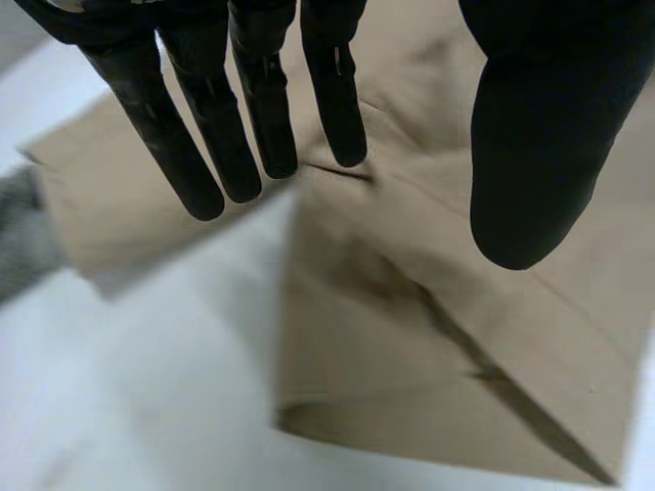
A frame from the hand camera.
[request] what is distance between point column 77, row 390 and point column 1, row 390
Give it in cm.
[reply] ~6 cm
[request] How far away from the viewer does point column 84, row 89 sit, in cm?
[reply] ~43 cm
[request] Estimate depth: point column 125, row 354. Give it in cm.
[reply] ~22 cm
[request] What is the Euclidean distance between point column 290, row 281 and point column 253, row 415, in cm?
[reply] ~7 cm
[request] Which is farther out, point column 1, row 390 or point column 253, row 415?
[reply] point column 1, row 390
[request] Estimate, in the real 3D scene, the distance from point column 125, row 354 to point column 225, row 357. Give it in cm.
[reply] ~6 cm
